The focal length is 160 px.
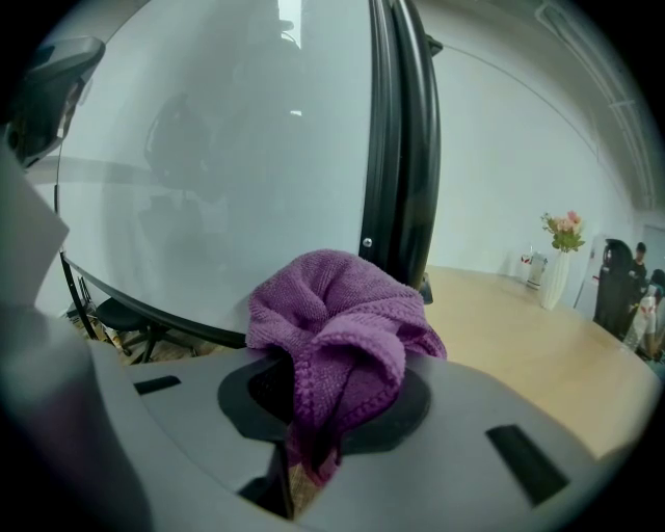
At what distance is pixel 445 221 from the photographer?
0.604m

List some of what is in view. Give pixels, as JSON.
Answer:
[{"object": "crumpled purple terry cloth", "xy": [338, 312]}]

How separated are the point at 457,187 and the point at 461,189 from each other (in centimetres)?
2.6

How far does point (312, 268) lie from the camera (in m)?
0.102

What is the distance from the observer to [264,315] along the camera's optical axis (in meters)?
0.085

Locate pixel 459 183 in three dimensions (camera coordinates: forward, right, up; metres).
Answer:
(0.562, 0.610, 0.356)

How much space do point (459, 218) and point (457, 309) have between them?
459 millimetres

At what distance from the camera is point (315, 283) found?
9.9 centimetres

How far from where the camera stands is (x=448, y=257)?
0.635m

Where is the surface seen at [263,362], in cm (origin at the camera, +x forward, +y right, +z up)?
(6.6, -3.2, -5.1)

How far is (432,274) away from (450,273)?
106mm

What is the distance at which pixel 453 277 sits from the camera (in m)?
0.546

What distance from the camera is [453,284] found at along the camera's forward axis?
1.647 feet

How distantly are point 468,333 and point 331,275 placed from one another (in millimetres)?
432

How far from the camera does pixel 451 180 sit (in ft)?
1.860
